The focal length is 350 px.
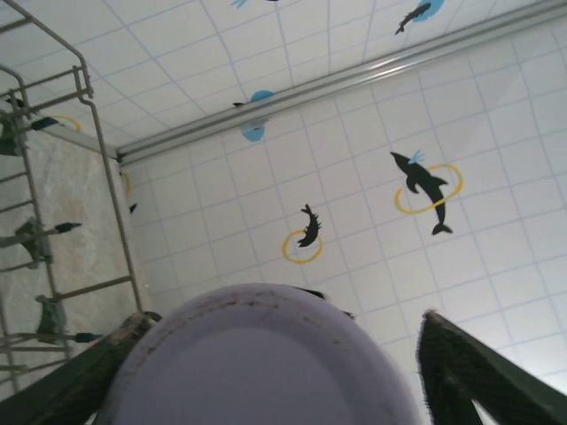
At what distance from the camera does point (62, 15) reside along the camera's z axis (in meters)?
0.367

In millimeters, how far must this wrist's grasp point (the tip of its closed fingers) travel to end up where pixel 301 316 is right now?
31

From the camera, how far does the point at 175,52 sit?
48.0 centimetres

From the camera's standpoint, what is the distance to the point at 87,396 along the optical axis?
0.065 m

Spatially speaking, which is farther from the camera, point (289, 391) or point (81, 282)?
point (81, 282)

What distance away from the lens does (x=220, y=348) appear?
2.58 inches

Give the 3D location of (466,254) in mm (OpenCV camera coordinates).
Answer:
(347, 76, 650)

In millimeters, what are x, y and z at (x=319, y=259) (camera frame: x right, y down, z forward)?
(72, 90, 683)

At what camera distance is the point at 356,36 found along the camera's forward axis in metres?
0.574

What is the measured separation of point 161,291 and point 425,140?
0.610 m

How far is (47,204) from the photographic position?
0.457 meters

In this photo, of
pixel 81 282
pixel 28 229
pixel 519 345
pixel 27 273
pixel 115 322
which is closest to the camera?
pixel 28 229

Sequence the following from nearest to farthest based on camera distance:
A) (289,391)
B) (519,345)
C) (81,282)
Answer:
1. (289,391)
2. (81,282)
3. (519,345)

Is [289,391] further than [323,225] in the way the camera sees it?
No

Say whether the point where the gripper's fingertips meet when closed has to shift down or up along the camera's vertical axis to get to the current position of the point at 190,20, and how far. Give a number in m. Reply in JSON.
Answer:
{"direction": "up", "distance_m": 0.275}

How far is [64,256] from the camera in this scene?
459mm

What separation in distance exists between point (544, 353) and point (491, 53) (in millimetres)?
571

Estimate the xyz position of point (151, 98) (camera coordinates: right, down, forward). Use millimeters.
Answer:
(-217, -192, 574)

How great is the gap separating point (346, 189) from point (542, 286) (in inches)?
15.73

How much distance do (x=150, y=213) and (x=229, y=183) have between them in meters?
0.182

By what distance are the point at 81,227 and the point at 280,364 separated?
53.8 cm

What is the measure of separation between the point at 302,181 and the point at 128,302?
15.09 inches

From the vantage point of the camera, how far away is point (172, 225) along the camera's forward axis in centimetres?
72.3

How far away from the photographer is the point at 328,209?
2.255 ft

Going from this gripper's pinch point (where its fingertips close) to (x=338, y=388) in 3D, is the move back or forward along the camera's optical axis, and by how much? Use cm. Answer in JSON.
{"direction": "back", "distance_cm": 3.1}

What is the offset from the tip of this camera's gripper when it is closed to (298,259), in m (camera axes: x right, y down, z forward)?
(0.030, 0.057, 0.592)

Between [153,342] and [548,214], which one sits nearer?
[153,342]
